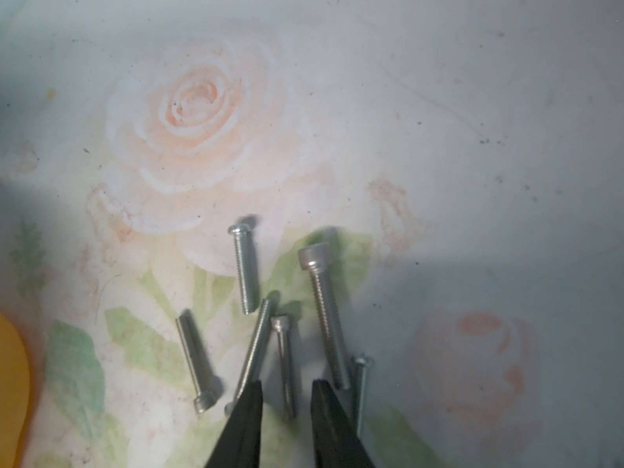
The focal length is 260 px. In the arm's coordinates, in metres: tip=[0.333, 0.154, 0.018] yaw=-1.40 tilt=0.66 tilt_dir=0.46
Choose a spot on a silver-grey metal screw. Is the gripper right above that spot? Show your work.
Silver-grey metal screw: pixel (313, 256)
Going straight down, the gripper lands at: (284, 387)
Offset right in the image: about 0.012 m
Offset up in the image: about 0.046 m
Image right, in the arm's axes = (cos(yaw), sin(yaw)) = (cos(-1.40), sin(-1.40)) = (0.170, -0.985)
Image up, in the arm's axes = (-sin(yaw), cos(yaw)) = (0.985, 0.170)
Move = offset right * image right + offset up * image up = 0.012 * (0.170, -0.985) + 0.046 * (0.985, 0.170) = (0.047, -0.004) m
Target = tip + move = (0.333, 0.154) + (0.047, -0.004) = (0.380, 0.150) m
Distance to move = sqrt(0.047^2 + (-0.004)^2) = 0.047 m
Lined up (within 0.02 m)? 0.047 >= 0.02, so no
